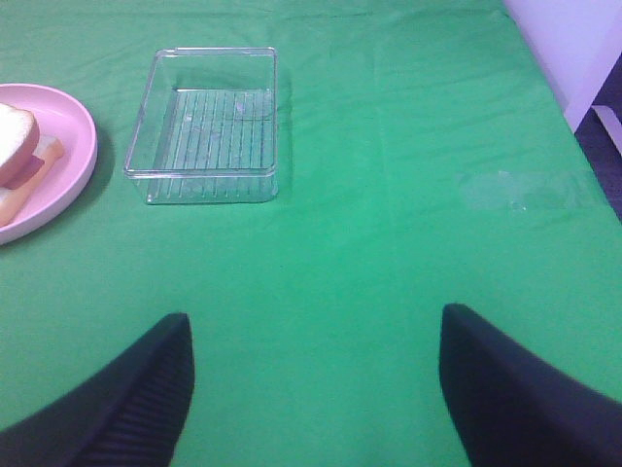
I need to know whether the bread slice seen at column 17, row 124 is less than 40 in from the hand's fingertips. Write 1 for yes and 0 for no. 1
